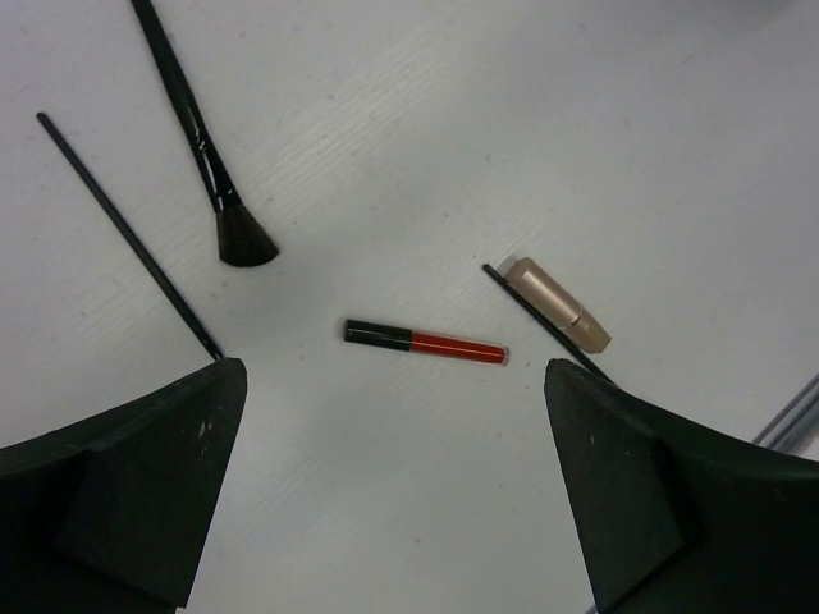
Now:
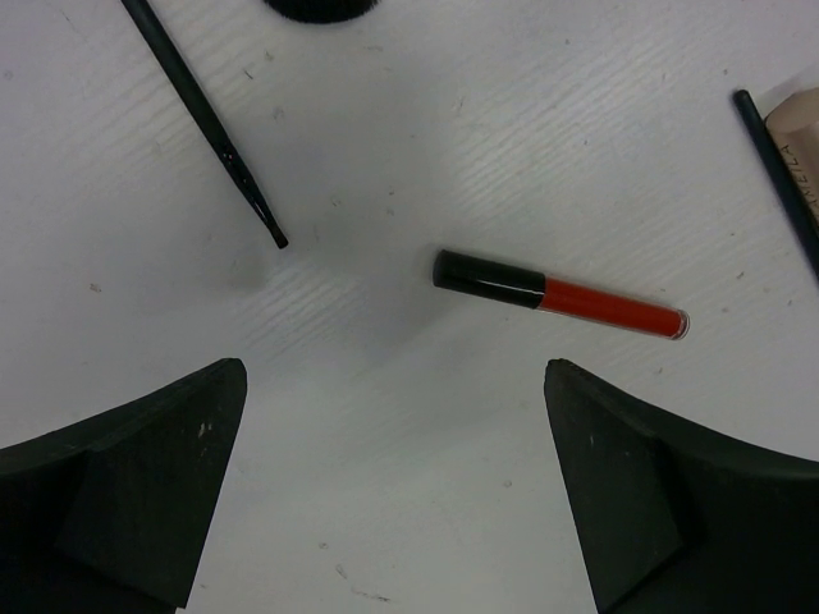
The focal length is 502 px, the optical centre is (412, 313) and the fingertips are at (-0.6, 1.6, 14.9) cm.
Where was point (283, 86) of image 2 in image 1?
[233, 298]
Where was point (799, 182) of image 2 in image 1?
[532, 305]
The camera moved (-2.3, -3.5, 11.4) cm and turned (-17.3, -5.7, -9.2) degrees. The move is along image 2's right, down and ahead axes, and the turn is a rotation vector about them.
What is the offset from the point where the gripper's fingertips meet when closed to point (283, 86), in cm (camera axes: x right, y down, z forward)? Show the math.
Match in image 1: (233, 298)
Lens distortion: small
With the camera's turn undone = (233, 298) rotated by (17.3, 5.7, 9.2) degrees = (295, 117)
Disparity in y = 117 − 86 = 31 px
Pixels from centre = 117 − 313 = -196 px
Depth = (focal length × move down − pixels from centre × move ahead) ÷ disparity = (502 × (-3.5) − (-196) × 11.4) ÷ 31 = (-1757 − (-2234.4)) ÷ 31 = 477.4 ÷ 31 = 15.4 cm
Right of the camera ≈ -4.1 cm
Down from the camera ≈ -7.1 cm
From the fingertips = (right, down, depth) − fingertips = (-4.1, -7.1, 15.4) − (-0.6, 1.6, 14.9) = (-3.5, -8.7, 0.5) cm
Between the fingers? no
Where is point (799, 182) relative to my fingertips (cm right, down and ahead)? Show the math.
Match in image 1: (532, 305)
Lens distortion: small
With the camera's turn undone = (532, 305) rotated by (17.3, 5.7, 9.2) degrees = (606, 171)
Disparity in x = 606 − 799 = -193 px
Pixels from centre = 606 − 412 = 194 px
Depth = (focal length × move right − pixels from centre × move ahead) ÷ disparity = (502 × (-2.3) − 194 × 11.4) ÷ (-193) = (-1154.6 − 2211.6) ÷ (-193) = -3366.2 ÷ (-193) = 17.4 cm
Right of the camera ≈ 13.6 cm
Down from the camera ≈ -4.6 cm
From the fingertips = (right, down, depth) − fingertips = (13.6, -4.6, 17.4) − (-0.6, 1.6, 14.9) = (14.2, -6.2, 2.5) cm
Between the fingers? no
